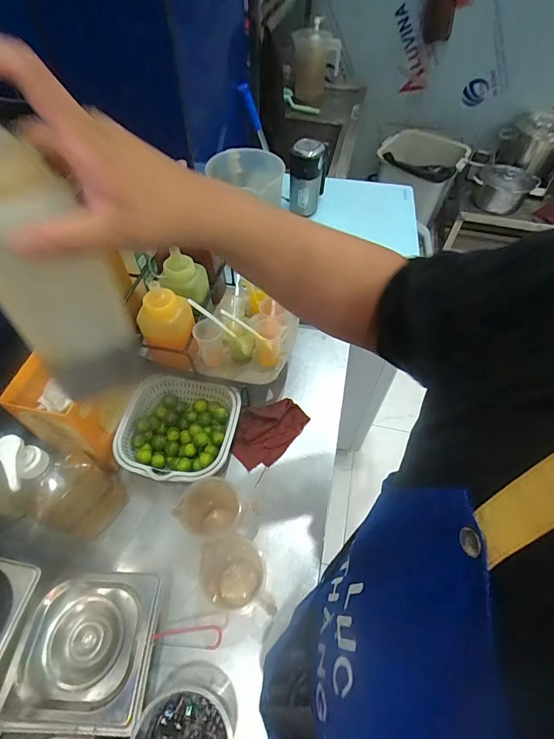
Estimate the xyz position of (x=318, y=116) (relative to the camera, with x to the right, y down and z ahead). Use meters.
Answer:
(0.182, -1.114, 1.659)

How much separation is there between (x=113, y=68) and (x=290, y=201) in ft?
1.73

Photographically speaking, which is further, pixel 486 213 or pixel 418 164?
pixel 418 164

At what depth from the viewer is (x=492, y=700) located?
0.557 feet

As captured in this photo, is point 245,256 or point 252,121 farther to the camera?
point 252,121

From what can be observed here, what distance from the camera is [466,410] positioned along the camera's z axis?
0.32 meters

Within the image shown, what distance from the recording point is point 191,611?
588 mm

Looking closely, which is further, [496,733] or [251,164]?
[251,164]

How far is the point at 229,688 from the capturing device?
540mm

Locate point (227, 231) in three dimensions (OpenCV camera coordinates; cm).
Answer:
(-4.1, -11.3, 30.9)

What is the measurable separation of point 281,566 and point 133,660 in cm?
24.8

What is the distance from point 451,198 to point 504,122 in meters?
0.62

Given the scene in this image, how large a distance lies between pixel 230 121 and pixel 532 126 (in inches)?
69.41

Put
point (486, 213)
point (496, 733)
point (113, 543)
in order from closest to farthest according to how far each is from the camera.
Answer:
point (496, 733)
point (113, 543)
point (486, 213)

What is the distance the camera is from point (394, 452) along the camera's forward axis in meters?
1.58

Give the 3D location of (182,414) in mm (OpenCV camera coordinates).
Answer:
(-190, 91, 757)

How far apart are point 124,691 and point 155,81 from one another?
115.7cm

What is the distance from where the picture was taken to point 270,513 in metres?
0.68

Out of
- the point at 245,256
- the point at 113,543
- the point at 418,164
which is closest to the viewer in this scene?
the point at 245,256

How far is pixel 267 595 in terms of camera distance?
0.60 m

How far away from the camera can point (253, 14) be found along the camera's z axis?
1.17m

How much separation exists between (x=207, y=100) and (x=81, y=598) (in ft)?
4.38

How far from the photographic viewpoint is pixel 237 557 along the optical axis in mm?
630
